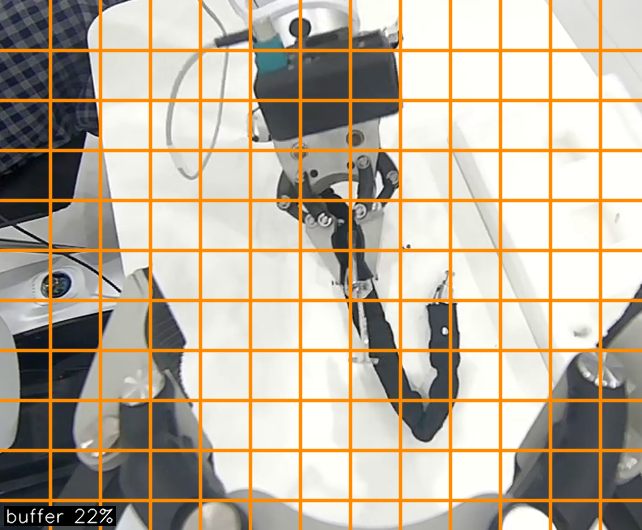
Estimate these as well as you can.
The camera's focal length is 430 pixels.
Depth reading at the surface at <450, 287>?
Roughly 41.6 cm
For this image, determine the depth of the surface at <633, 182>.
Roughly 39.7 cm
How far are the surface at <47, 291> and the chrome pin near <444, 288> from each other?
Roughly 67.1 cm
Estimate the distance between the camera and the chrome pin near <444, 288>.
Roughly 41.6 cm
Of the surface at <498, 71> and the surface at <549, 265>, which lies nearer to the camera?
The surface at <549, 265>
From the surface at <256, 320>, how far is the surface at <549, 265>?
Roughly 30.1 cm
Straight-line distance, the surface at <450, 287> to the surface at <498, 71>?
Roughly 28.9 cm
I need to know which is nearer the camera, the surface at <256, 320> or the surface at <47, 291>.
The surface at <256, 320>
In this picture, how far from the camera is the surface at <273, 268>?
Roughly 45.9 cm
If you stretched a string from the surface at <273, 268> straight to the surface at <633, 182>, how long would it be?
Roughly 39.9 cm
